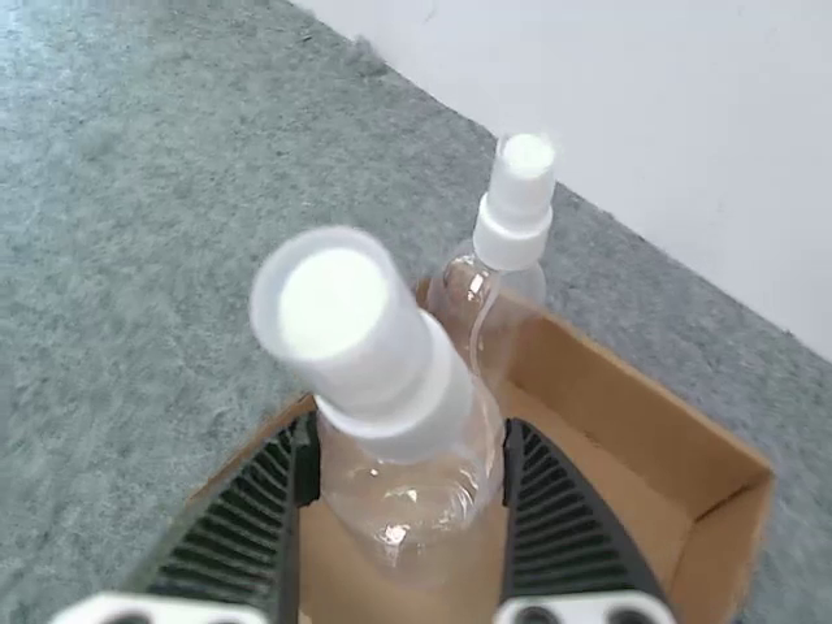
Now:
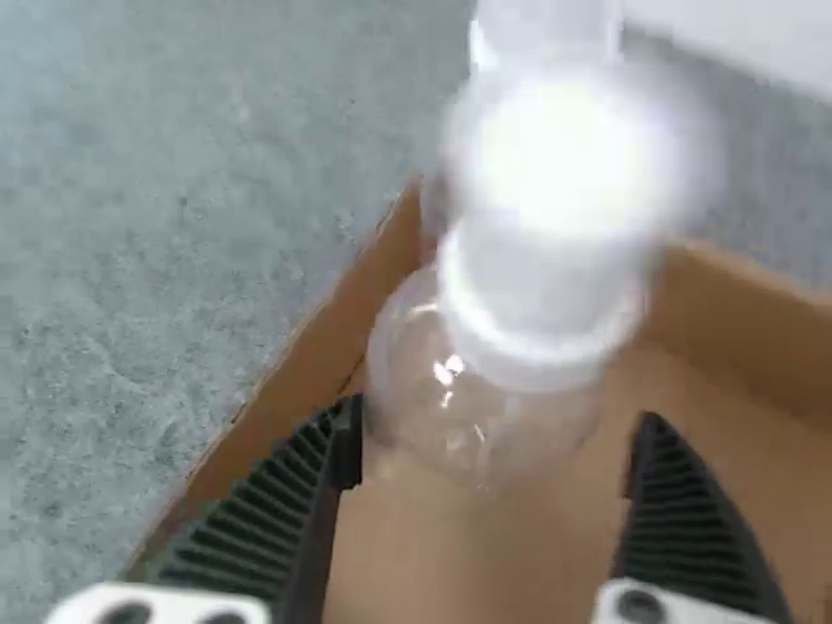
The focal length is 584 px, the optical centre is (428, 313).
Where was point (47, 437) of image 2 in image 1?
[127, 400]
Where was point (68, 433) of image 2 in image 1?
[142, 400]
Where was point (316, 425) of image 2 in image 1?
on the gripper
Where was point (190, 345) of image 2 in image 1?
[243, 359]
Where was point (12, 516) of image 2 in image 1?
[91, 451]
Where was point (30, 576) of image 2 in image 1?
[99, 496]
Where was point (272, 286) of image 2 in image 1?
hidden
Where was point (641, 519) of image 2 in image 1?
on the gripper
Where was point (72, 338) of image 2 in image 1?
[156, 336]
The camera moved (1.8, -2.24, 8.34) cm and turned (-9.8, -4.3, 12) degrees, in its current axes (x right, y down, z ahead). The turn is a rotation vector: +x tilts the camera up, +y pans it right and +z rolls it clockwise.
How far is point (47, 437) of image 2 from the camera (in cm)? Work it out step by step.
Same point in image 1: (127, 400)
Lens distortion: small
With the camera's turn undone = (127, 400) rotated by (9.8, 4.3, -12) degrees = (198, 352)
Parallax in x = 198 − 47 = 151 px
Pixels from centre = 198 − 428 = -230 px
Depth = (focal length × move right − pixels from centre × move ahead) / parallax = (584 × 1.8 − (-230) × 8.34) / 151 = (1051.2 − (-1918.2)) / 151 = 2969.4 / 151 = 19.7 cm
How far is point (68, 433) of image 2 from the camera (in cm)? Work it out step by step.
Same point in image 1: (142, 400)
Lens distortion: small
With the camera's turn undone = (142, 400) rotated by (9.8, 4.3, -12) degrees = (212, 349)
Parallax in x = 212 − 68 = 144 px
Pixels from centre = 212 − 428 = -216 px
Depth = (focal length × move right − pixels from centre × move ahead) / parallax = (584 × 1.8 − (-216) × 8.34) / 144 = (1051.2 − (-1801.44)) / 144 = 2852.64 / 144 = 19.8 cm
